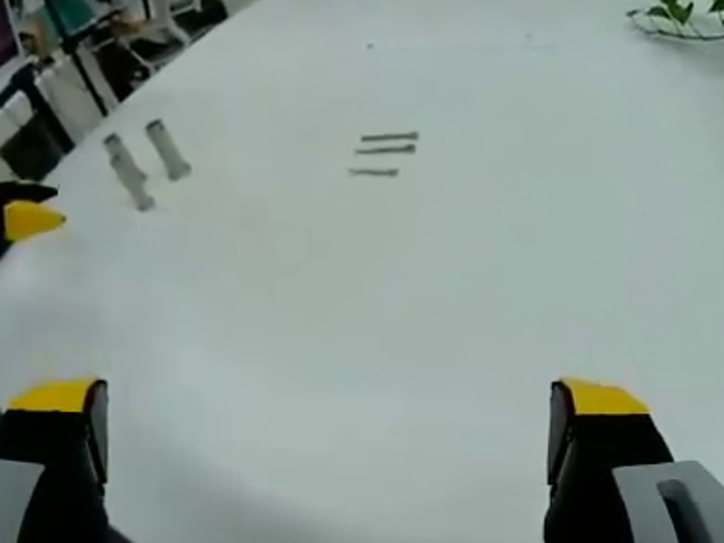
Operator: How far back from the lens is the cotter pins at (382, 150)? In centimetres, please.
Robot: Looks like 32.9 centimetres.
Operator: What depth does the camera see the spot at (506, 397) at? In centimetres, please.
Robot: 18.7 centimetres.
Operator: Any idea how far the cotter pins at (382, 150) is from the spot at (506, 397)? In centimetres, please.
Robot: The distance is about 22.7 centimetres.
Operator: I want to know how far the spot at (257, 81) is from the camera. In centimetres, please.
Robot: I'd say 49.0 centimetres.
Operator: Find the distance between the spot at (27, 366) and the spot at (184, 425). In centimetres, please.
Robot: approx 19.1 centimetres
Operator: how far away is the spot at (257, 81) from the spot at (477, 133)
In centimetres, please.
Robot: It's about 33.4 centimetres.
